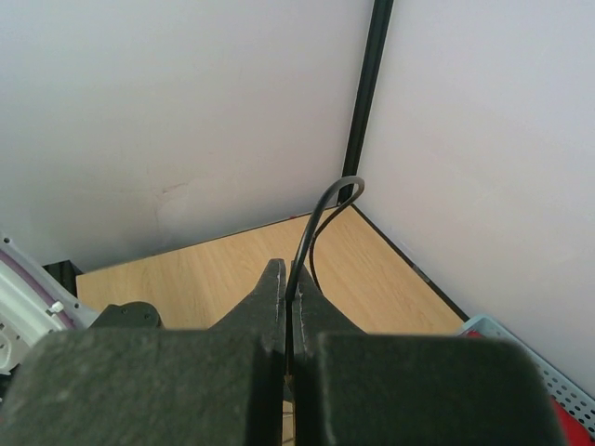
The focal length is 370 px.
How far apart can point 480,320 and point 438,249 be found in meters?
0.205

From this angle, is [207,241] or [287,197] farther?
[287,197]

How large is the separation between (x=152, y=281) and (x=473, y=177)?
2.287 ft

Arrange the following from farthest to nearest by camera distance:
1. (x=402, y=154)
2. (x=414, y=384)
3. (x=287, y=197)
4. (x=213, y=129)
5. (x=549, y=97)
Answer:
(x=287, y=197)
(x=402, y=154)
(x=213, y=129)
(x=549, y=97)
(x=414, y=384)

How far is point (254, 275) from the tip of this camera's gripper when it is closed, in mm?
688

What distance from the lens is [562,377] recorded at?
1.933 ft

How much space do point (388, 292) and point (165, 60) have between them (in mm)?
647

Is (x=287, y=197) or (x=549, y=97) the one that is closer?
(x=549, y=97)

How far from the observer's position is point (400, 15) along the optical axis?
76.1 cm

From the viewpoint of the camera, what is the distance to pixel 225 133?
0.804 m

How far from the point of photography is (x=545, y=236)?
1.982 ft

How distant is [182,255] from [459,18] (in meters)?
0.744

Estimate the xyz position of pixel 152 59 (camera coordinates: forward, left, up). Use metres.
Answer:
(0.643, 0.262, 0.296)

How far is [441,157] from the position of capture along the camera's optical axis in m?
0.758

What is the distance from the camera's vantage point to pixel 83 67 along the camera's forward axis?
1.978 ft

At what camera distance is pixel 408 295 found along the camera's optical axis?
807mm

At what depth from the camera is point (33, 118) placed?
616 millimetres

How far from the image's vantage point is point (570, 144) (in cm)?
53.7

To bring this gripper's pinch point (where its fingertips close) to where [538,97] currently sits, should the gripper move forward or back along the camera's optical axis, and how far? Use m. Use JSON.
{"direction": "forward", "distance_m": 0.409}

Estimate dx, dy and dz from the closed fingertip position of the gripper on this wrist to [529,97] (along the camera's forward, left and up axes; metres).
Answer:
(0.422, -0.369, 0.221)

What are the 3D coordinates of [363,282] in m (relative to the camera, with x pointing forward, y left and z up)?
(0.830, -0.144, -0.129)

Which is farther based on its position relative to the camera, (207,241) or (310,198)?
(310,198)

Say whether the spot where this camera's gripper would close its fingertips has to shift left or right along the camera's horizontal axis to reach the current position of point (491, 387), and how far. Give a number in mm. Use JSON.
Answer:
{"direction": "right", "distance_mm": 22}

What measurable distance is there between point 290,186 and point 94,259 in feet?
1.686

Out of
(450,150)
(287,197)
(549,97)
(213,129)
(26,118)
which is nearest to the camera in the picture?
(549,97)

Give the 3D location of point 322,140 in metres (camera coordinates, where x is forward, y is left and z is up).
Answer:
(0.946, -0.058, 0.219)

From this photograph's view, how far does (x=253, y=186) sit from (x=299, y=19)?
0.397 m
